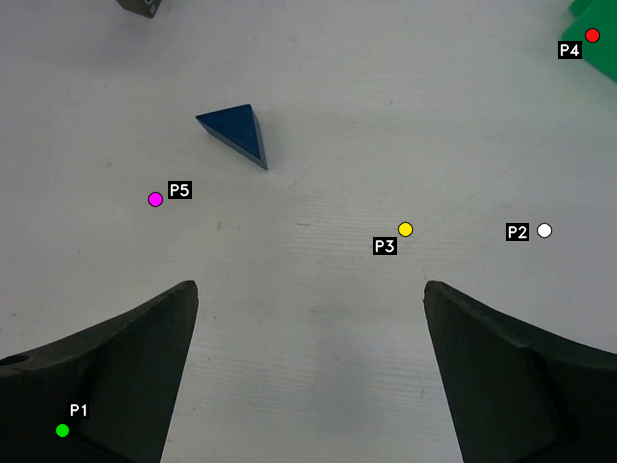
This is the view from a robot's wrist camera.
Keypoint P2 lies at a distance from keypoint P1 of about 29.0 cm.
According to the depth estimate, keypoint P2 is 26.6 cm from the camera.
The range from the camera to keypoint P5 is 28.4 cm.
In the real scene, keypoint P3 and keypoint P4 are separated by 18.7 cm, point to point.
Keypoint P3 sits 27.2 cm from the camera.
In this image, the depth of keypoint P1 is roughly 6.9 cm.
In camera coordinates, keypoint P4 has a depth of 26.2 cm.
